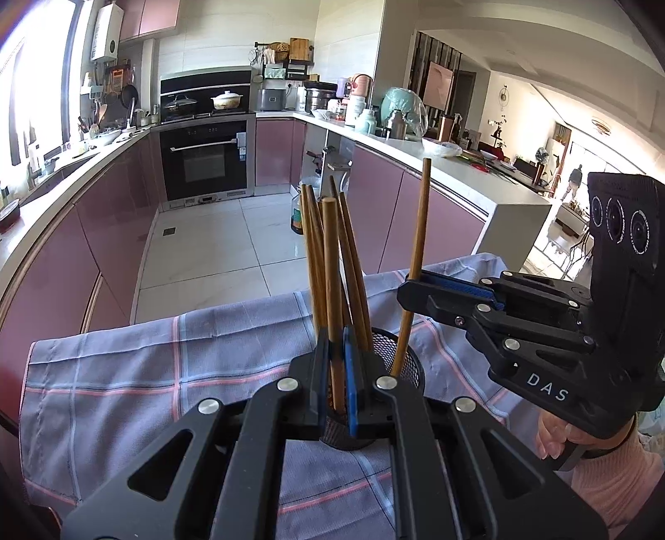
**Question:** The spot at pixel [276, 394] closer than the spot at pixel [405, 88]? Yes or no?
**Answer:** yes

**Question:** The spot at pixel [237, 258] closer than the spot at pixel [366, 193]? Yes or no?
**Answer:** no

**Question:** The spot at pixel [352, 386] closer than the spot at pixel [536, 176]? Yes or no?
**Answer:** yes

